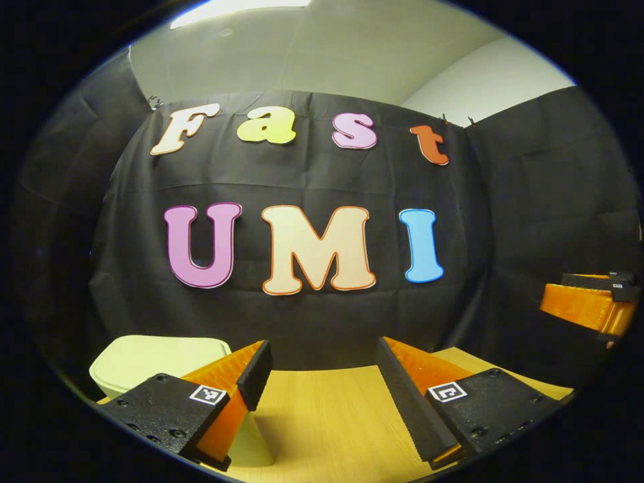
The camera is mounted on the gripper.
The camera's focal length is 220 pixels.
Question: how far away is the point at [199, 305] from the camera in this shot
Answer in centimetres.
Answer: ~57.0 cm

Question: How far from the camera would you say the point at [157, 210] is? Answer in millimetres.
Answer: ~580 mm

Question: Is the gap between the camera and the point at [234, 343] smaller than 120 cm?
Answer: Yes

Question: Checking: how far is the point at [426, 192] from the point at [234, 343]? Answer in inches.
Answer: ~35.4 in

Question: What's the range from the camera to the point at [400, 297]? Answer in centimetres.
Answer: ~64.1 cm

